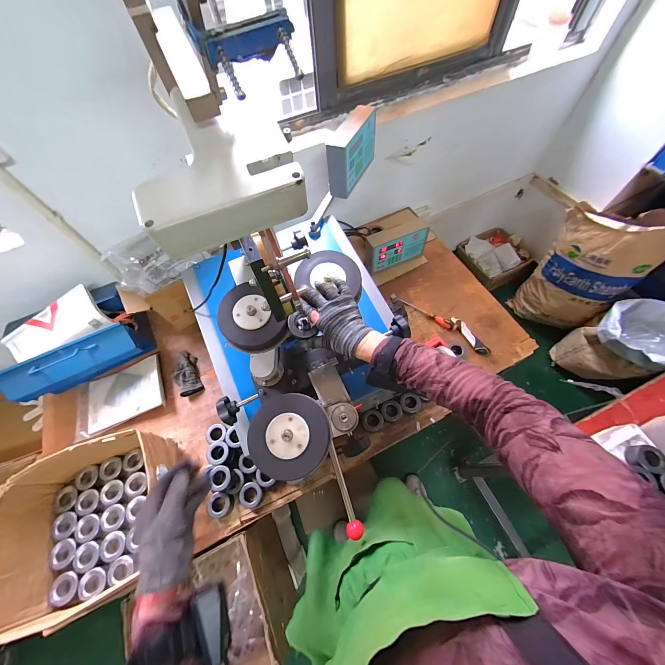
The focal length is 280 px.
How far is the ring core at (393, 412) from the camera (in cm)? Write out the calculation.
Edge pixels: (387, 401), (396, 421)
Actual span parallel to the image plane ~ 6.5 cm
Span in the image = sqrt((396 - 387)**2 + (421 - 401)**2) = 22 px
Depth = focal length * actual span / span in the image = 280 * 6.5 / 22 = 82.7 cm
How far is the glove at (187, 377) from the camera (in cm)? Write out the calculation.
Edge pixels: (182, 351), (192, 395)
Actual span parallel to the image plane ~ 15.2 cm
Span in the image = sqrt((192 - 182)**2 + (395 - 351)**2) = 45 px
Depth = focal length * actual span / span in the image = 280 * 15.2 / 45 = 94.6 cm
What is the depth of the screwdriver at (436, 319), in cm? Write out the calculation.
Edge pixels: (393, 298), (461, 323)
Actual span parallel to the image plane ~ 25.5 cm
Span in the image = sqrt((461 - 393)**2 + (323 - 298)**2) = 72 px
Depth = focal length * actual span / span in the image = 280 * 25.5 / 72 = 99.2 cm
